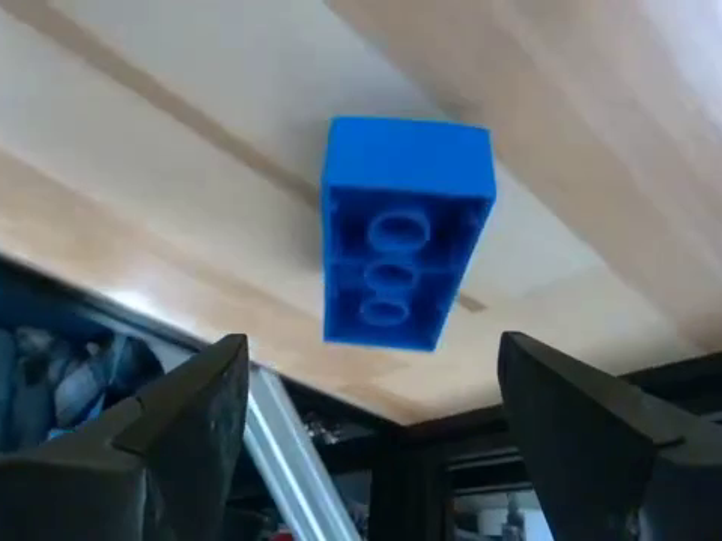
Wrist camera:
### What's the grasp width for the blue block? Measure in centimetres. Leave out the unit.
3.2

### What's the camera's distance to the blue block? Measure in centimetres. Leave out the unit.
9.6

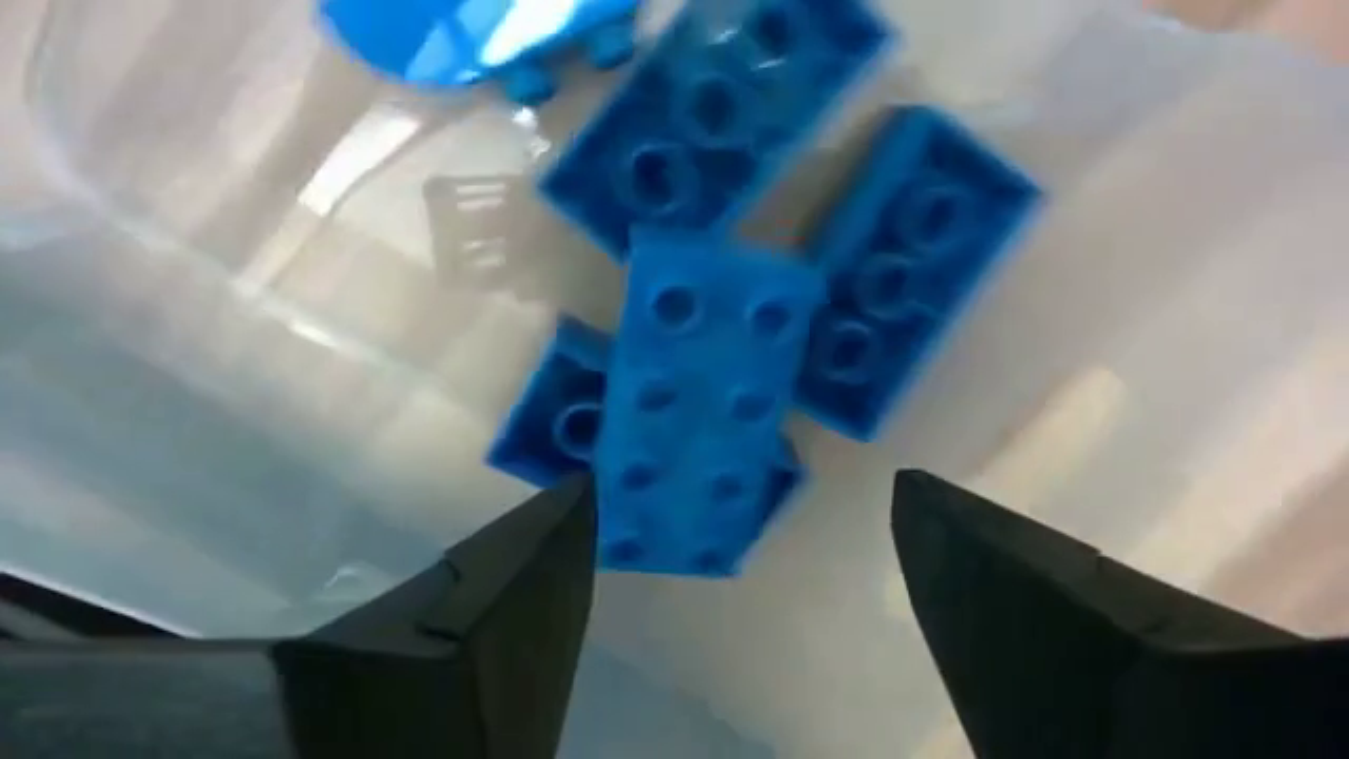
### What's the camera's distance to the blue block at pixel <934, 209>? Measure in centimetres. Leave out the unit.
13.5

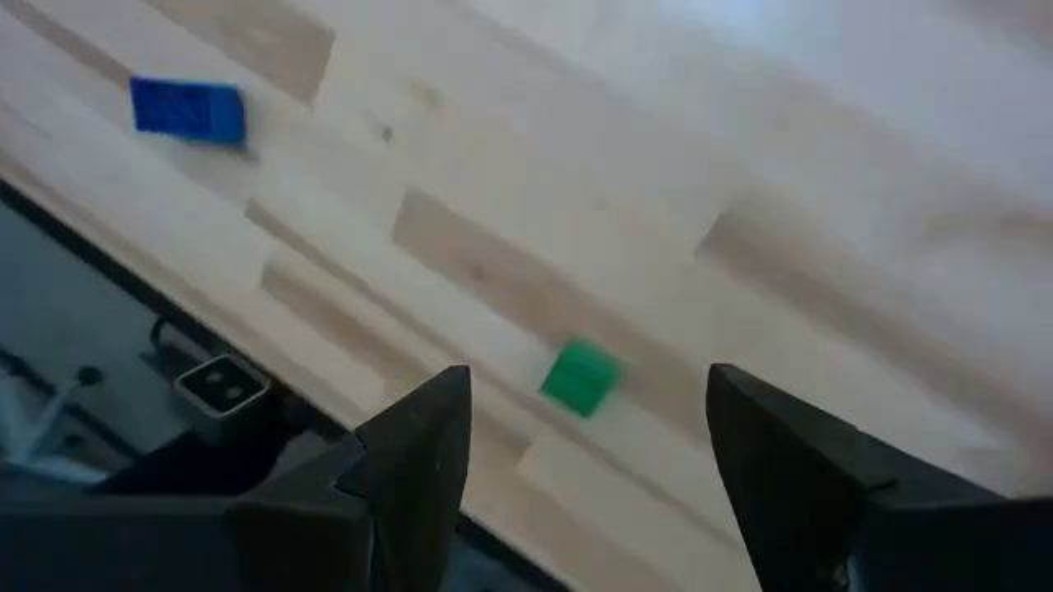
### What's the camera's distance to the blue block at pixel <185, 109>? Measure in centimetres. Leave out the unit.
31.6

